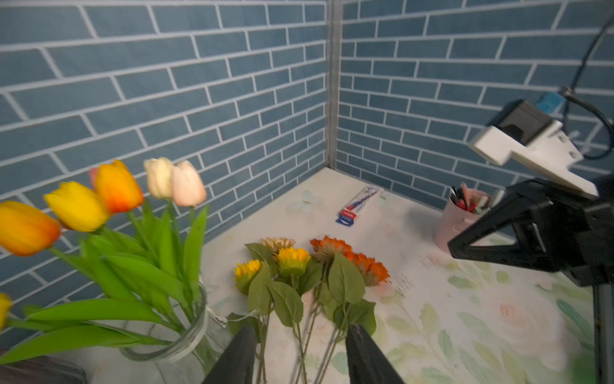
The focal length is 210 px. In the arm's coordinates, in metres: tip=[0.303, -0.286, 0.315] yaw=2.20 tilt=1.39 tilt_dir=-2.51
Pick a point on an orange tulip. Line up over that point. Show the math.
Orange tulip: pixel (118, 188)
Going straight down, the gripper lands: below the image
Gap right in the image ~ -0.166 m
Gap up in the image ~ 0.120 m
Image right, in the arm's axes = (cos(yaw), sin(yaw)) = (cos(2.20), sin(2.20)) = (-0.589, 0.808)
Image up, in the arm's axes = (-sin(yaw), cos(yaw)) = (-0.808, -0.589)
Move = gap right * image right + gap up * image up = -0.166 * (-0.589, 0.808) + 0.120 * (-0.808, -0.589) = (0.001, -0.205) m
Target = tip + move = (0.303, -0.286) + (0.001, -0.205) = (0.304, -0.491) m
Length of the move = sqrt(0.001**2 + (-0.205)**2) = 0.205 m
Lined up already (within 0.02 m)? 0.205 >= 0.02, so no
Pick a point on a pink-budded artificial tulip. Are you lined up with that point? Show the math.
Pink-budded artificial tulip: pixel (188, 187)
Going straight down, the gripper lands: below the image
Gap right in the image ~ -0.118 m
Gap up in the image ~ 0.145 m
Image right, in the arm's axes = (cos(yaw), sin(yaw)) = (cos(2.20), sin(2.20)) = (-0.589, 0.808)
Image up, in the arm's axes = (-sin(yaw), cos(yaw)) = (-0.808, -0.589)
Move = gap right * image right + gap up * image up = -0.118 * (-0.589, 0.808) + 0.145 * (-0.808, -0.589) = (-0.048, -0.181) m
Target = tip + move = (0.303, -0.286) + (-0.048, -0.181) = (0.255, -0.467) m
Length of the move = sqrt((-0.048)**2 + (-0.181)**2) = 0.187 m
Lined up (within 0.02 m)? 0.187 >= 0.02, so no
